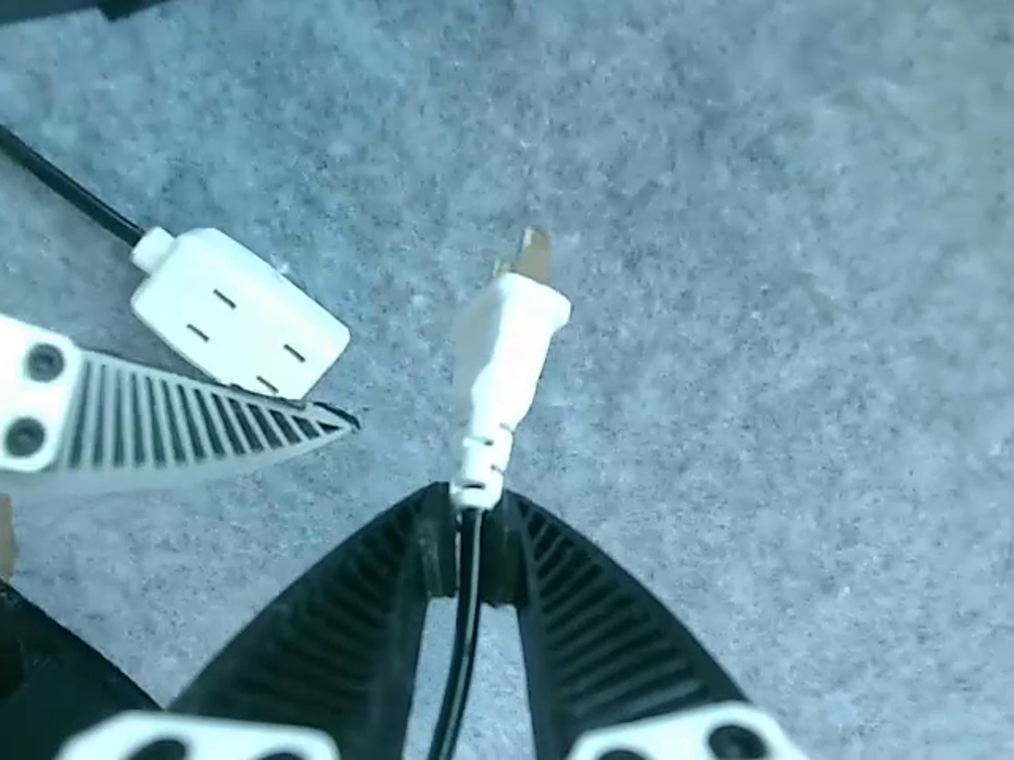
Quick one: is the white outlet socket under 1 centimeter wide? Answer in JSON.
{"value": false}
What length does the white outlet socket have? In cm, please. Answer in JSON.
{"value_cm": 6}
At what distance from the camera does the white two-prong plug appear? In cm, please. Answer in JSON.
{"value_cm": 12}
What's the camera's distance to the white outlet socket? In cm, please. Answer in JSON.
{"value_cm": 19}
